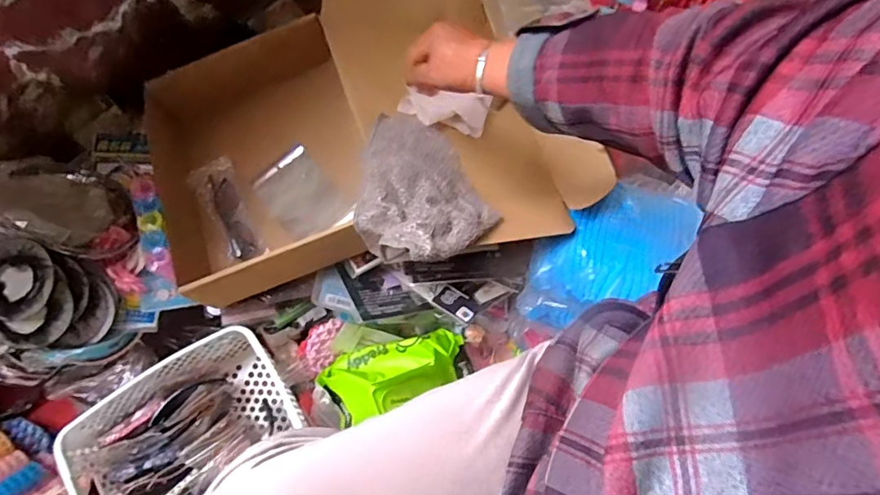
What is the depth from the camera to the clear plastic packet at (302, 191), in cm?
69.8
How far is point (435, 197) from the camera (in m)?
0.556
